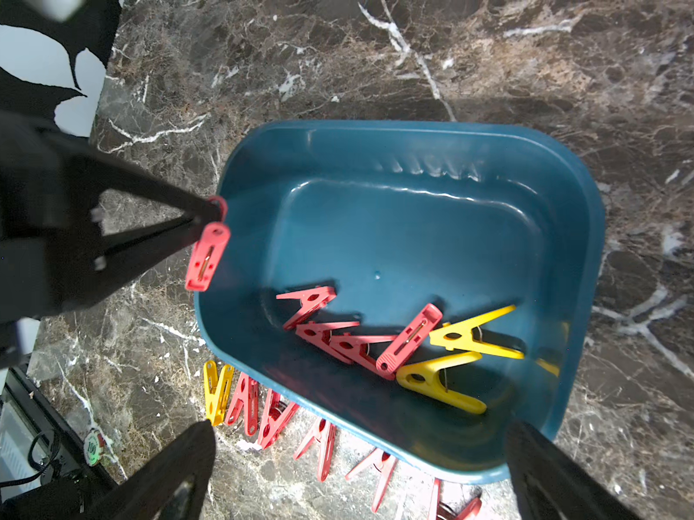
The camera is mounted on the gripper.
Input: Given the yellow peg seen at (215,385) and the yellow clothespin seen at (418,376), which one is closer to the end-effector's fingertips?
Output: the yellow clothespin
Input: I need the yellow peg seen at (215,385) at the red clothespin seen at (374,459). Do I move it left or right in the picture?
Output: right
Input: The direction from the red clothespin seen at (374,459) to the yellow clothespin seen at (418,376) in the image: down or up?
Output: up
